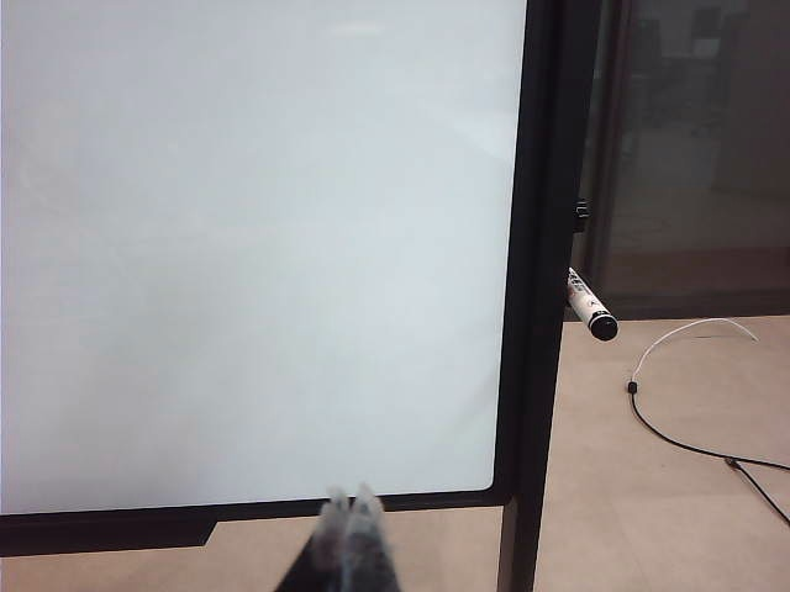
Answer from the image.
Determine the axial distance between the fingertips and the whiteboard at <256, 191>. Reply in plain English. Estimated 273 millimetres.
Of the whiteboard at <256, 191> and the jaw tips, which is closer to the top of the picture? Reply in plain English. The whiteboard at <256, 191> is nearer the top of the picture than the jaw tips.
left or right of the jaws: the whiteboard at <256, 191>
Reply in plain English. Left!
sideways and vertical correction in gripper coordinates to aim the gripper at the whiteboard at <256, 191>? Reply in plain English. Go 89 millimetres to the left and 49 millimetres down.
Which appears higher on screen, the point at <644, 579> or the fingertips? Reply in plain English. The fingertips are higher in the photo.
